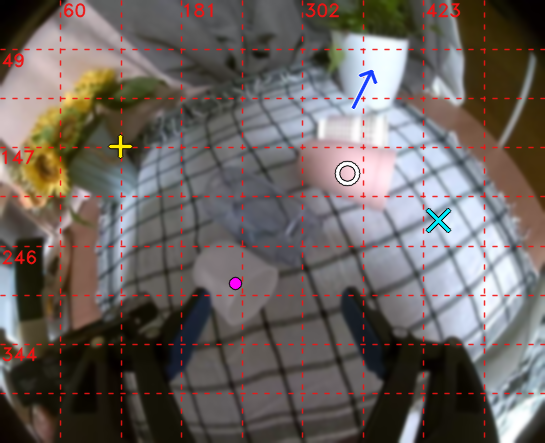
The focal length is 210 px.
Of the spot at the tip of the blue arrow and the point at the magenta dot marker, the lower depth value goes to the point at the magenta dot marker.
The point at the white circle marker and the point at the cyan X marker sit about 14.1 centimeters from each other.
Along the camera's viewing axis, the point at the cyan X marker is 20.7 centimeters out.
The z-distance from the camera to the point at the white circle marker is 20.3 centimeters.
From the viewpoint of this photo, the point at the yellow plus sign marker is 29.3 centimeters away.
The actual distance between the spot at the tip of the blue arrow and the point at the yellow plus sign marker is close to 46.6 centimeters.
